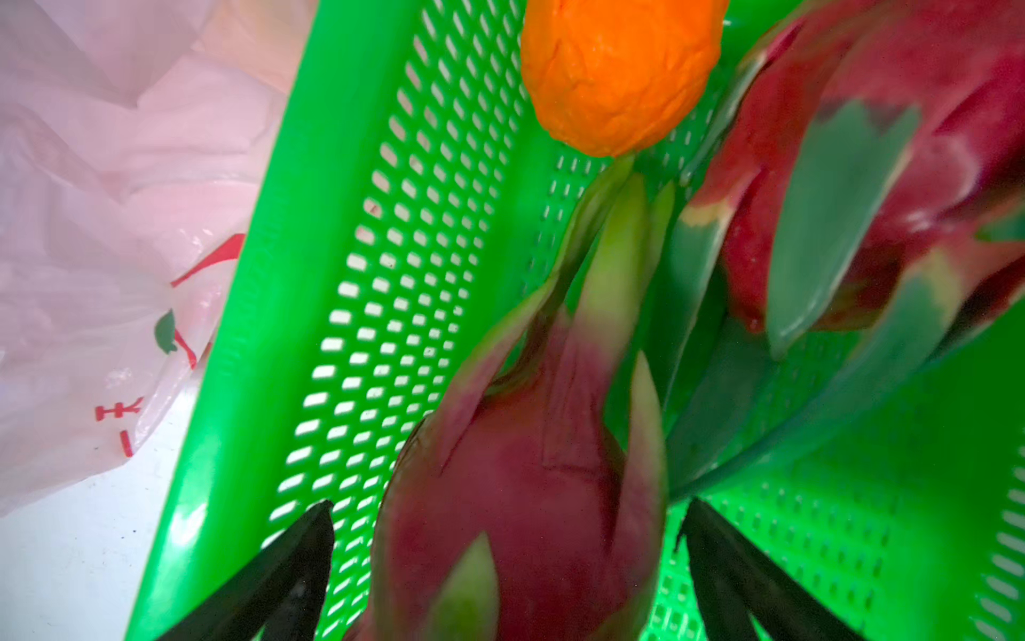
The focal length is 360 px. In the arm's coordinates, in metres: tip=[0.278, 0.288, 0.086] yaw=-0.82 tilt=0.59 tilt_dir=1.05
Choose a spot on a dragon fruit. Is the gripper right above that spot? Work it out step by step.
Dragon fruit: pixel (518, 530)
Going straight down, the gripper lands at: (507, 520)
Offset right in the image ≈ 0.005 m
Offset up in the image ≈ 0.006 m (as if seen from straight overhead; perspective puts the point's pixel below the landing spot)
Image right, in the arm's axes = (cos(yaw), sin(yaw)) = (cos(-0.82), sin(-0.82)) = (0.682, -0.731)
Image up, in the arm's axes = (-sin(yaw), cos(yaw)) = (0.731, 0.682)
Move = offset right × image right + offset up × image up = 0.005 × (0.682, -0.731) + 0.006 × (0.731, 0.682) = (0.008, 0.000) m
Goal = tip + move = (0.278, 0.288) + (0.008, 0.000) = (0.286, 0.288) m
Length of the move = √(0.008² + 0.000²) = 0.008 m
Lined up (within 0.02 m)? 0.008 < 0.02, so yes
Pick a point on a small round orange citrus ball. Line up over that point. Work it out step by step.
Small round orange citrus ball: pixel (621, 61)
Going straight down, the gripper lands at: (507, 520)
Offset right in the image ≈ 0.035 m
Offset up in the image ≈ 0.124 m
Image right, in the arm's axes = (cos(yaw), sin(yaw)) = (cos(-0.82), sin(-0.82)) = (0.682, -0.731)
Image up, in the arm's axes = (-sin(yaw), cos(yaw)) = (0.731, 0.682)
Move = offset right × image right + offset up × image up = 0.035 × (0.682, -0.731) + 0.124 × (0.731, 0.682) = (0.115, 0.059) m
Goal = tip + move = (0.278, 0.288) + (0.115, 0.059) = (0.393, 0.347) m
Length of the move = √(0.115² + 0.059²) = 0.129 m
Lined up before the move (within 0.02 m)? 0.129 ≥ 0.02, so no
